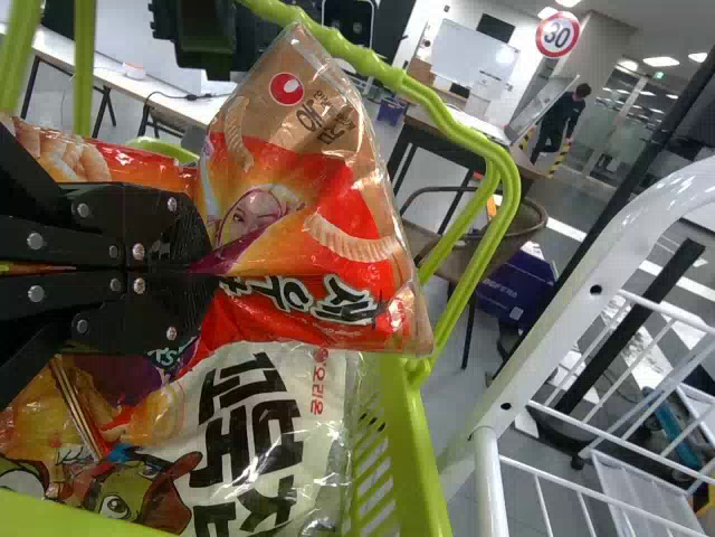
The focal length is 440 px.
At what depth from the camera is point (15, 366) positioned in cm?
10.0

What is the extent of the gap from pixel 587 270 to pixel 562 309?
0.067 feet

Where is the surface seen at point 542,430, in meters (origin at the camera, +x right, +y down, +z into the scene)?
(0.721, 0.659, 1.753)

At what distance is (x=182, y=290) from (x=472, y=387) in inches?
72.51

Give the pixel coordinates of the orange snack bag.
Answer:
(363, 231)

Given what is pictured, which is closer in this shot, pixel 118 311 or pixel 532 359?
pixel 118 311

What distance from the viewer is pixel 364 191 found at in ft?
0.527

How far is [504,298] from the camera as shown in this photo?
2375 millimetres

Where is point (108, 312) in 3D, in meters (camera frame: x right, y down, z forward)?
(-0.071, 0.013, 0.122)

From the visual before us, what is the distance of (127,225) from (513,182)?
18.6 cm

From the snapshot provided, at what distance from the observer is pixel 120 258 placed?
126 millimetres

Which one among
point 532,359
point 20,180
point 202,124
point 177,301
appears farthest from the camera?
point 202,124

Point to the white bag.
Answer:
(264, 420)

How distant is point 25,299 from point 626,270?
0.205 metres

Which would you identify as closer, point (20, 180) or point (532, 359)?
point (20, 180)

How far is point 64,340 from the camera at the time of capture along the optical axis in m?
0.113

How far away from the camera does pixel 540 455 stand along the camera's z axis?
165.1cm

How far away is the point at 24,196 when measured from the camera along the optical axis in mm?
101

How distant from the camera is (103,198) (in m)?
0.118
